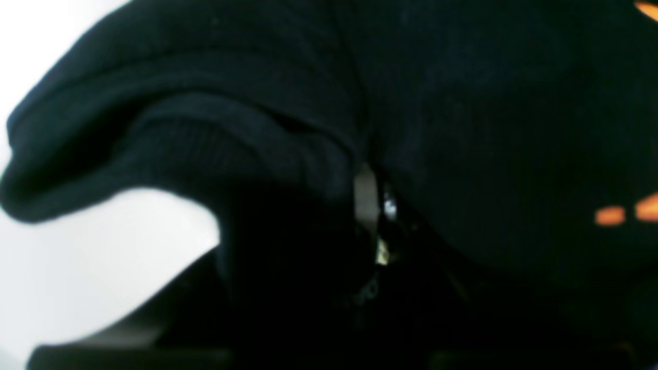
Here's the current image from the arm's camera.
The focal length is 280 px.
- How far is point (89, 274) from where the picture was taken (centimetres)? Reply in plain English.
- The picture puts point (89, 274) at a depth of 16.0 cm.
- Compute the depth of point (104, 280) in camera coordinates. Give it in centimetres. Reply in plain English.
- In this image, the depth of point (104, 280) is roughly 15.8 cm.
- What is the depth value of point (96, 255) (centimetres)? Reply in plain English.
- The picture puts point (96, 255) at a depth of 15.0 cm.
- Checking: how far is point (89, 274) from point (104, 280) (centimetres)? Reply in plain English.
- Between point (89, 274) and point (104, 280), the distance is 1.0 cm.
